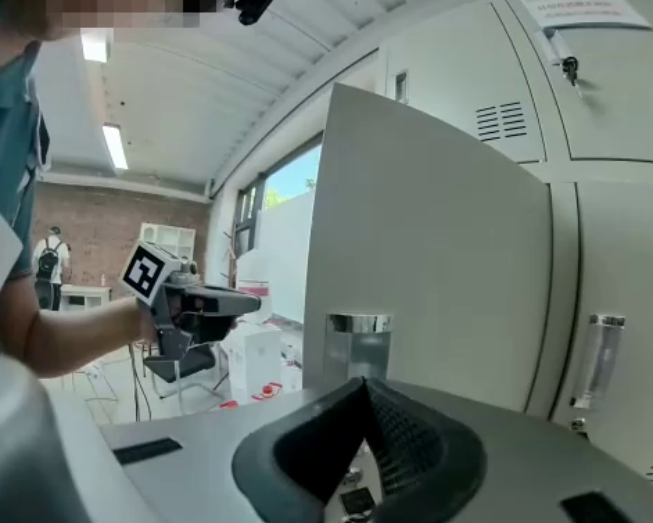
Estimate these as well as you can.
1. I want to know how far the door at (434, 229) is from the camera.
5.0 inches
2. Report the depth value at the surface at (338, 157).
4.7 inches
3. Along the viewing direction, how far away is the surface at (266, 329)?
55.8 inches
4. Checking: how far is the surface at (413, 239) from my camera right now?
4.9 inches
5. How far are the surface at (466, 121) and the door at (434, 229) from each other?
10.1 inches
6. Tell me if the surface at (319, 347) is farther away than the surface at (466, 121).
nope
